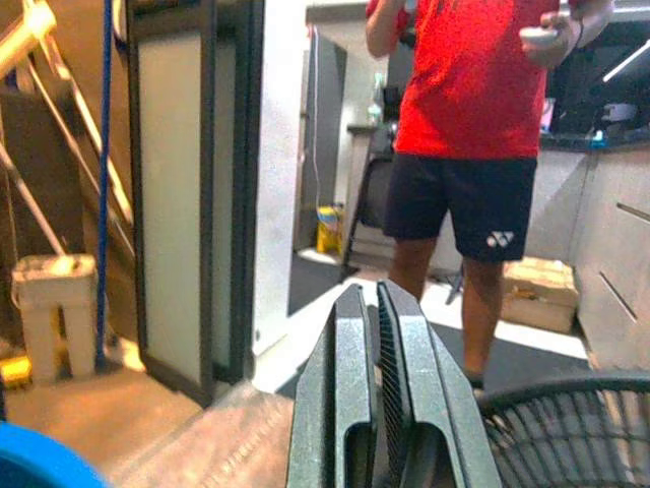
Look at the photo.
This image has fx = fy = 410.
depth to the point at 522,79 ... 89 cm
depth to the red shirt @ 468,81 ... 92 cm
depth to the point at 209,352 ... 103 cm
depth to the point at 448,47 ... 93 cm
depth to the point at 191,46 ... 91 cm
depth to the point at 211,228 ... 97 cm
